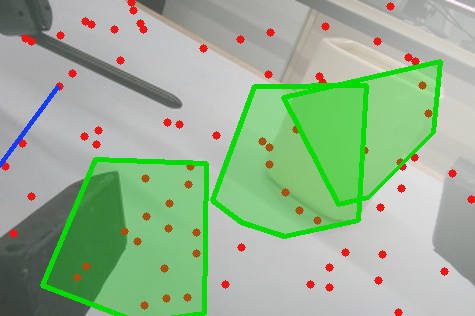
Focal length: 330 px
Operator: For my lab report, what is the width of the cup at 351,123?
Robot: 78 millimeters
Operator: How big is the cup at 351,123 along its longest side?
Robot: 130 millimeters
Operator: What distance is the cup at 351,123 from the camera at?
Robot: 205 millimeters
